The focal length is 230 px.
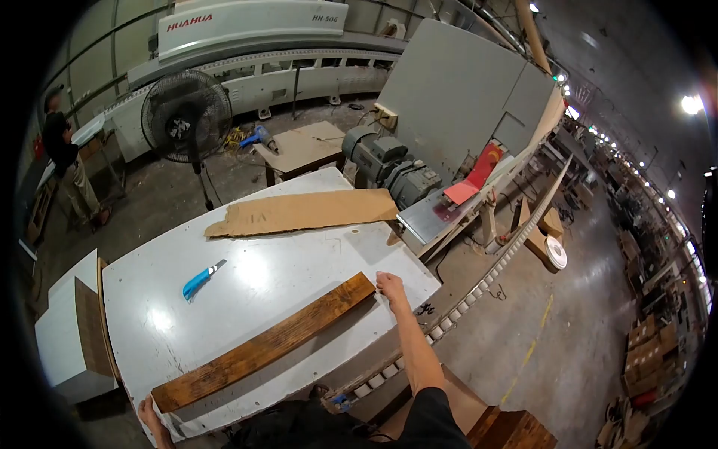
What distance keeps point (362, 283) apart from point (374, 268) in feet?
0.390

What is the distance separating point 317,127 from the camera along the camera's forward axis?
4.878 ft

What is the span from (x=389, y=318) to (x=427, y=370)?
0.293 metres

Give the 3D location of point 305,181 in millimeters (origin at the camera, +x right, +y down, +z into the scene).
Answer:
(-268, -190, 943)

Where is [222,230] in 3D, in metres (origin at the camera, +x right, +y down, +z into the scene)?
(-0.507, 0.014, 0.688)

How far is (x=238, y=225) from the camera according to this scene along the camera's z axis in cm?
71.4

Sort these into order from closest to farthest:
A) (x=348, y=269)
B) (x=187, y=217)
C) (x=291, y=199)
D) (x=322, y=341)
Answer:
(x=322, y=341) → (x=348, y=269) → (x=291, y=199) → (x=187, y=217)

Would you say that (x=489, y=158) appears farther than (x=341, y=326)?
Yes

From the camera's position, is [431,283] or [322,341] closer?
[322,341]

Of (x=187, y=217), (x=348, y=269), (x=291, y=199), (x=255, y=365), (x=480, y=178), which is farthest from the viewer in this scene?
(x=187, y=217)

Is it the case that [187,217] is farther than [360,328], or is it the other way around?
[187,217]

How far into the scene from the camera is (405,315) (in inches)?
20.67

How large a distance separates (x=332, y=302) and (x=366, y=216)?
38.4cm

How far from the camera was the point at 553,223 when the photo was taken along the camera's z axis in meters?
2.518

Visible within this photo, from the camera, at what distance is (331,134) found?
1.539m

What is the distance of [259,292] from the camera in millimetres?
633

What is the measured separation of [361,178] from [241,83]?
2029 mm

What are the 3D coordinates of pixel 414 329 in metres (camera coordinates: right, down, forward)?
(0.103, 0.233, 0.479)

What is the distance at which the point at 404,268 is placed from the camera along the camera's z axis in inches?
31.38

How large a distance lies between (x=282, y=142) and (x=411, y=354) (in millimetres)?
1310

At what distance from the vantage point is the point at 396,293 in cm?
57.0

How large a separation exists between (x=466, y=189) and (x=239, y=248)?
909mm

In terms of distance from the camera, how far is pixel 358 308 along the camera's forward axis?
2.202ft
